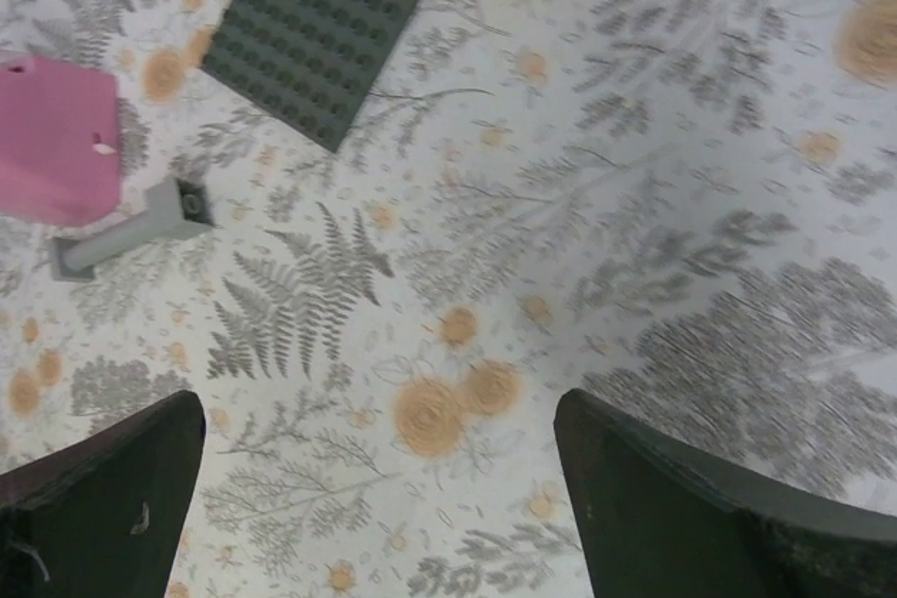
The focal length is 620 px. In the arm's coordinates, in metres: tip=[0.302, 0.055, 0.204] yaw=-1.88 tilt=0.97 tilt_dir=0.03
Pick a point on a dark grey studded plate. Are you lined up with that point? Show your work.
Dark grey studded plate: pixel (311, 26)
Where the gripper would land, going straight down: (549, 366)
Offset right in the picture ≈ -0.140 m
Offset up in the picture ≈ 0.209 m
Picture right, in the arm's axes = (cos(yaw), sin(yaw)) = (cos(-1.88), sin(-1.88)) = (-0.304, -0.953)
Picture up, in the arm's axes = (-sin(yaw), cos(yaw)) = (0.953, -0.304)
Move = offset right × picture right + offset up × picture up = -0.140 × (-0.304, -0.953) + 0.209 × (0.953, -0.304) = (0.242, 0.070) m
Goal = tip + move = (0.302, 0.055) + (0.242, 0.070) = (0.544, 0.125) m
Length of the move = √(0.242² + 0.070²) = 0.252 m
Lined up (within 0.02 m)? 0.252 ≥ 0.02, so no
